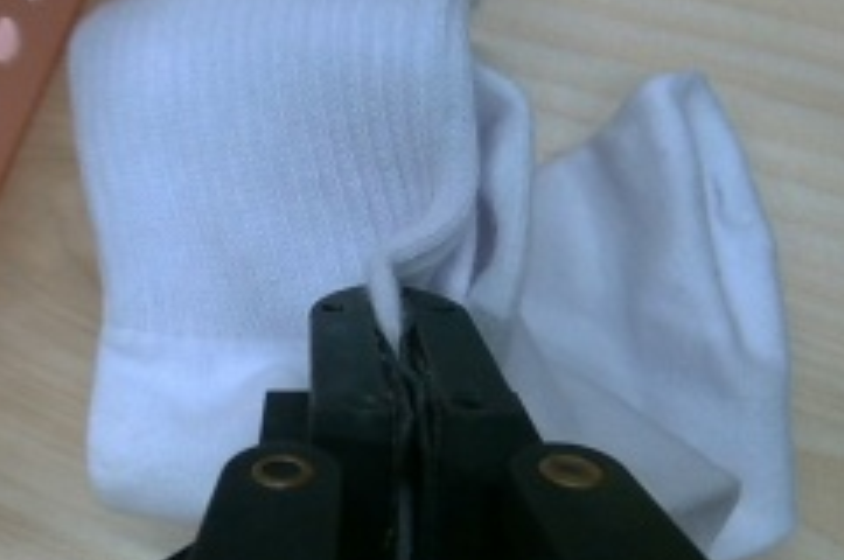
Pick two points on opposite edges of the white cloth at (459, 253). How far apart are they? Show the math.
Real size ≈ 12.4 cm
Endpoints: (104, 270), (766, 239)
Apparent size = √((766 - 104)² + (270 - 239)²) = 663 px
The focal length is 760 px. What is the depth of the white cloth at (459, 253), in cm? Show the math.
Distance from the camera = focal length · real size / apparent size = 760 · 12.4 / 663 = 14.2 cm
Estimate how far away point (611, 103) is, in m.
0.165
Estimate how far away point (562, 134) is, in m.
0.165
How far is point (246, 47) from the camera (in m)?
0.141
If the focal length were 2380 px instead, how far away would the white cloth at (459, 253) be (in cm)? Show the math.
Distance from the camera = focal length · real size / apparent size = 2380 · 12.4 / 663 = 44.5 cm
